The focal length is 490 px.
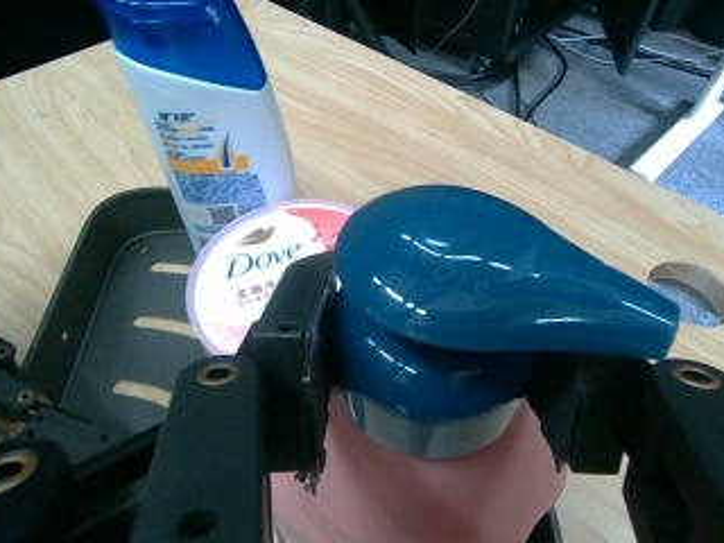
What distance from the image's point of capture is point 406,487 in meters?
0.09

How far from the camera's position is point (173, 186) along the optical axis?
0.23 meters

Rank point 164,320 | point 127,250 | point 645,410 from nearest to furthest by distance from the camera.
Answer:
point 645,410
point 164,320
point 127,250

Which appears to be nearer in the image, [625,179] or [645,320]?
[645,320]

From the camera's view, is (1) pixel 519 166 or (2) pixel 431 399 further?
(1) pixel 519 166

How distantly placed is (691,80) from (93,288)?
1920mm

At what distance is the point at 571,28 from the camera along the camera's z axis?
1.83m

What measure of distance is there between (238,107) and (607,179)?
28.6 centimetres

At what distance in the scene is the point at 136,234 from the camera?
1.047ft

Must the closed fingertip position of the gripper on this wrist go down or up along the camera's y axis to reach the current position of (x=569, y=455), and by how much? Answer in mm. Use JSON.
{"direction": "down", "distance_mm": 23}

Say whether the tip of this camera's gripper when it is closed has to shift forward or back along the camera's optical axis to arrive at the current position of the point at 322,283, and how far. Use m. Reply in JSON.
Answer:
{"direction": "back", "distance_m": 0.021}

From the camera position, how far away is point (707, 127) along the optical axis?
1.41 metres

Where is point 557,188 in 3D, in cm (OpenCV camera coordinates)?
(14.3, -6.1, 35.5)

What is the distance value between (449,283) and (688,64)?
2026 mm

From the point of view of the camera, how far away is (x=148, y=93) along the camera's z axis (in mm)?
190

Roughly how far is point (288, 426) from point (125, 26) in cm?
16.4

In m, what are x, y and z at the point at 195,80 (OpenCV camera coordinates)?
(-0.062, -0.072, 0.185)

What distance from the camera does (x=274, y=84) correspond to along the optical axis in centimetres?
44.6

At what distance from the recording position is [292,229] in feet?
0.76

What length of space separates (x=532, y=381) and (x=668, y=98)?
71.43 inches

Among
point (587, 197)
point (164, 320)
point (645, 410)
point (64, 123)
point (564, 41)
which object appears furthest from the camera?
point (564, 41)

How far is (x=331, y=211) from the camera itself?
0.24 meters

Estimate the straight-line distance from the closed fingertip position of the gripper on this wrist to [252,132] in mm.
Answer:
129

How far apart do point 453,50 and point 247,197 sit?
64.85 inches

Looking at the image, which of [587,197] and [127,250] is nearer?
[127,250]

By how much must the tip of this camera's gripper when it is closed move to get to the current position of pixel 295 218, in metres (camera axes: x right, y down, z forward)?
(-0.044, -0.032, 0.123)

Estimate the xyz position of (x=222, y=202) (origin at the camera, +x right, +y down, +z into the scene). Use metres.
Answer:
(-0.065, -0.032, 0.231)
